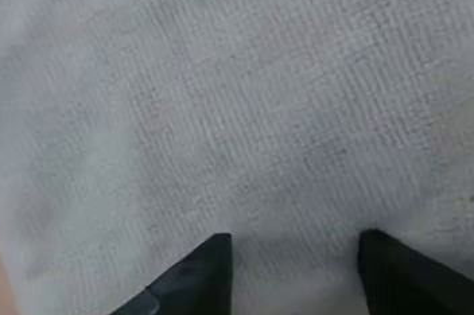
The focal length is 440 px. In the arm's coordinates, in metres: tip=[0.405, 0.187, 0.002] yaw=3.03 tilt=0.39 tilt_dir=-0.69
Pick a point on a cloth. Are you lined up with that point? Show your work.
Cloth: at (296, 242)
Spot straight below the gripper: (300, 253)
Error right in the picture ≈ -0.001 m
Error up in the picture ≈ 0.002 m
Picture right, in the arm's axes = (cos(yaw), sin(yaw)) = (cos(3.03), sin(3.03)) = (-0.994, 0.111)
Picture up, in the arm's axes = (-sin(yaw), cos(yaw)) = (-0.111, -0.994)
Move = error right × picture right + error up × picture up = -0.001 × (-0.994, 0.111) + 0.002 × (-0.111, -0.994) = (0.001, -0.002) m
Goal = tip + move = (0.405, 0.187) + (0.001, -0.002) = (0.406, 0.185) m
Length of the move = √(0.001² + (-0.002)²) = 0.002 m
Lined up (within 0.02 m)? 0.002 < 0.02, so yes
